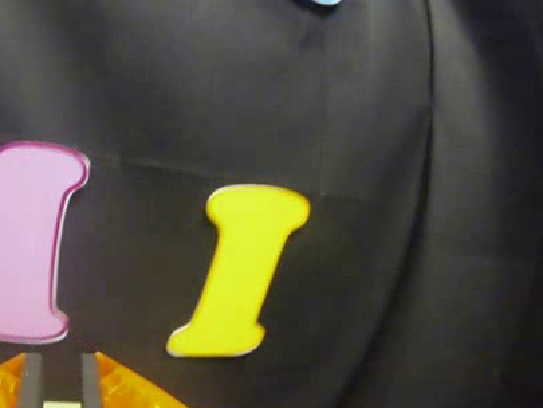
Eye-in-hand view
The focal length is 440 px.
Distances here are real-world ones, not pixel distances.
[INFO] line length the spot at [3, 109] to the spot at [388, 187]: 24.4 inches
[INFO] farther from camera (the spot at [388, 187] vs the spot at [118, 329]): the spot at [388, 187]
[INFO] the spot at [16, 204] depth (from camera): 17.4 inches
